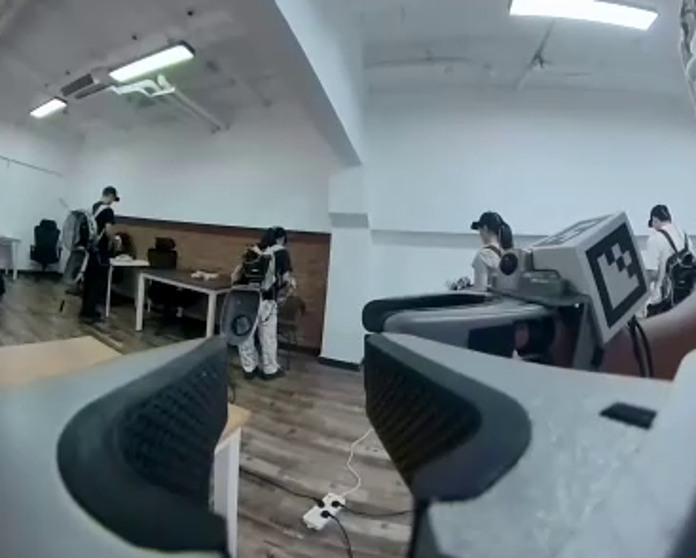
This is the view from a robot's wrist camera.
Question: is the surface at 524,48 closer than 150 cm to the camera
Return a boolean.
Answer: false

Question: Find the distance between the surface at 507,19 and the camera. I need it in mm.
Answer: 1711 mm

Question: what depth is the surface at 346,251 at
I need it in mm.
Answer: 3009 mm

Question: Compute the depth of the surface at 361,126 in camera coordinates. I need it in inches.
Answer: 102.3 in

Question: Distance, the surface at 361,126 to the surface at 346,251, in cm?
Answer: 130.2 cm

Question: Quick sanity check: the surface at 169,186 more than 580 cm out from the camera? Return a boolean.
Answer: false

